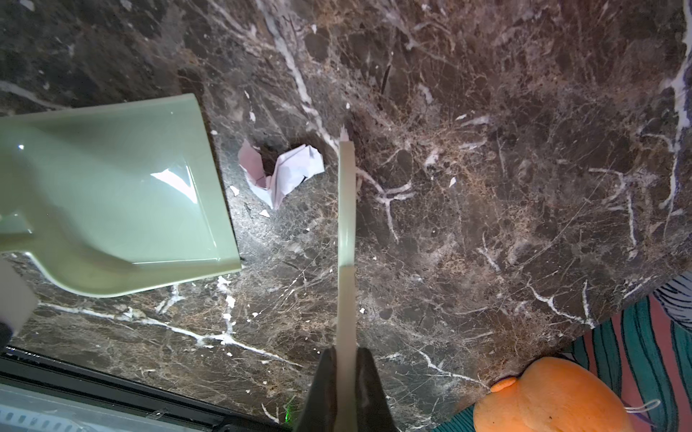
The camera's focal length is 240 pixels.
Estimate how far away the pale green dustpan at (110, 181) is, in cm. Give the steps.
Actual span ≈ 14.0 cm
Opposite edges: (101, 106), (125, 294)
Apparent span = √((125 − 101)² + (294 − 106)²) = 190 px
Depth = focal length × actual span ÷ apparent span = 240 × 14.0 ÷ 190 = 17.7 cm
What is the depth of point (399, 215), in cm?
22.1
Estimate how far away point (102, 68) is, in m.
0.14
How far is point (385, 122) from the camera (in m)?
0.18
